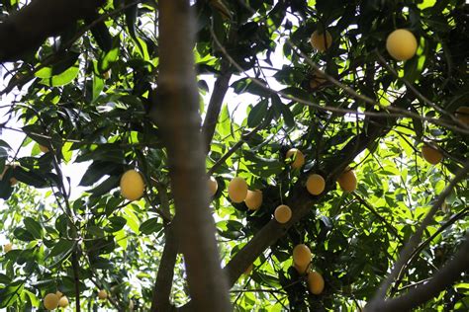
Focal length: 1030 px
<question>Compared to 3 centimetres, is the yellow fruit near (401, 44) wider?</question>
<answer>yes</answer>
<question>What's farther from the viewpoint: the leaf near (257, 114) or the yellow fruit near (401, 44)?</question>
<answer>The leaf is deeper.</answer>
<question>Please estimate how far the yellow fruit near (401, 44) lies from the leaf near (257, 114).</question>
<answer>About 40 centimetres apart.</answer>
